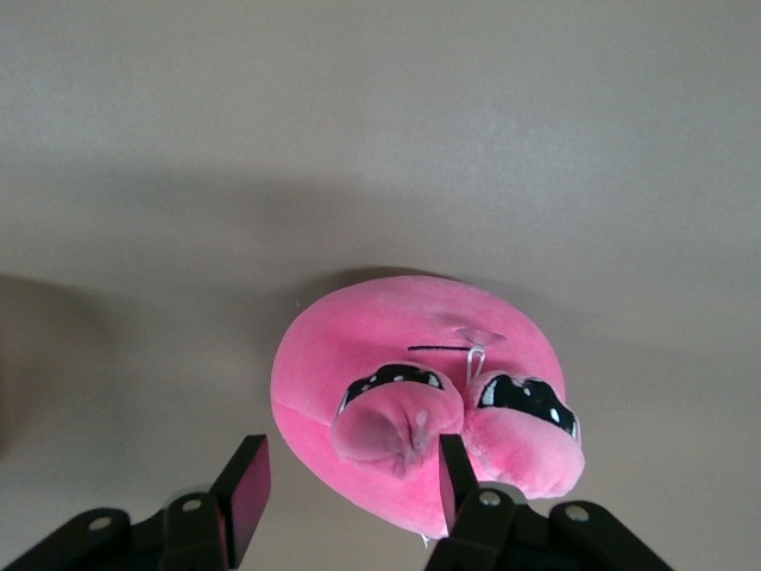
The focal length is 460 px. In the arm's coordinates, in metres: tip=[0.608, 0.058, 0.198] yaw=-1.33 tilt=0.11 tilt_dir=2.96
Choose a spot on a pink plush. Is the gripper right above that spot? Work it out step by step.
Pink plush: at (373, 377)
Spot straight below the gripper: (357, 427)
Offset right in the image ~ 0.006 m
Offset up in the image ~ 0.011 m
Image right, in the arm's axes = (cos(yaw), sin(yaw)) = (cos(-1.33), sin(-1.33)) = (0.238, -0.971)
Image up, in the arm's axes = (-sin(yaw), cos(yaw)) = (0.971, 0.238)
Move = offset right * image right + offset up * image up = 0.006 * (0.238, -0.971) + 0.011 * (0.971, 0.238) = (0.012, -0.003) m
Target = tip + move = (0.608, 0.058) + (0.012, -0.003) = (0.620, 0.055) m
Distance to move = sqrt(0.012**2 + (-0.003)**2) = 0.012 m
Lined up (within 0.02 m)? 0.012 < 0.02, so yes
